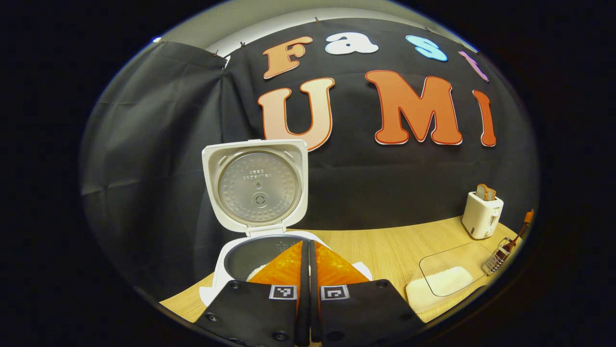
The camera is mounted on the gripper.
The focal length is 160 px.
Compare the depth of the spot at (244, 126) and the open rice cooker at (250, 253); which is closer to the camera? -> Going with the open rice cooker at (250, 253).
